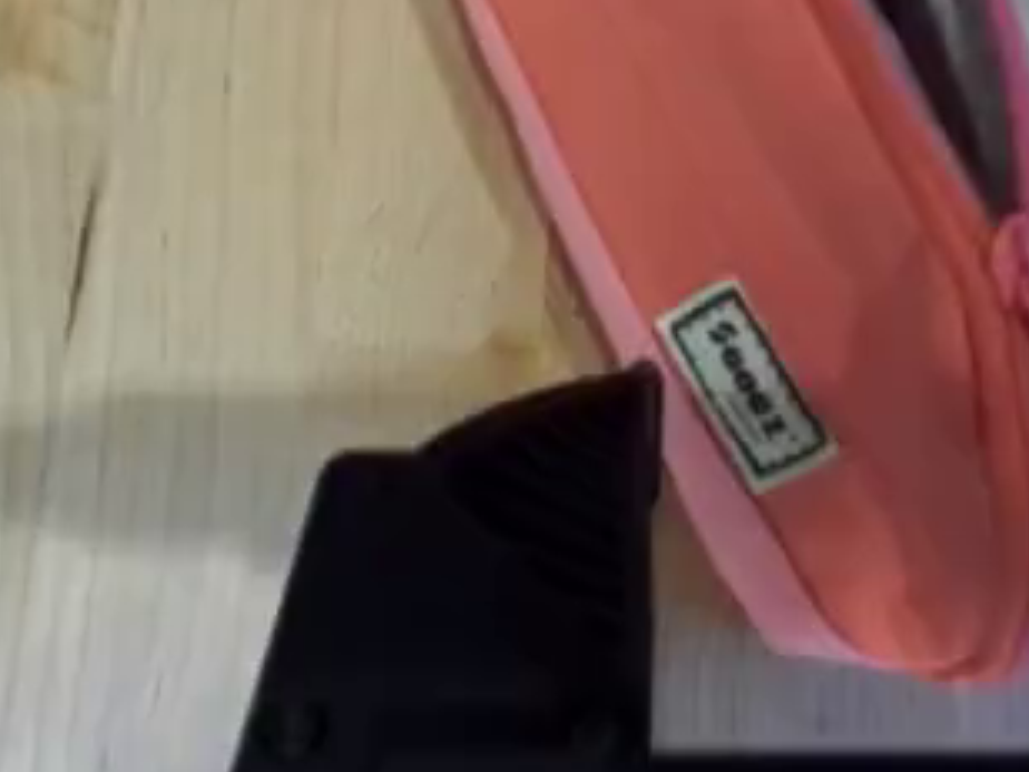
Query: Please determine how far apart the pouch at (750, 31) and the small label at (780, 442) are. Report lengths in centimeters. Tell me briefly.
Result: Roughly 7.0 centimetres in a straight line.
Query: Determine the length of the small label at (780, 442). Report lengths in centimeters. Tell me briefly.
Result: Best guess, 3.5 centimetres.
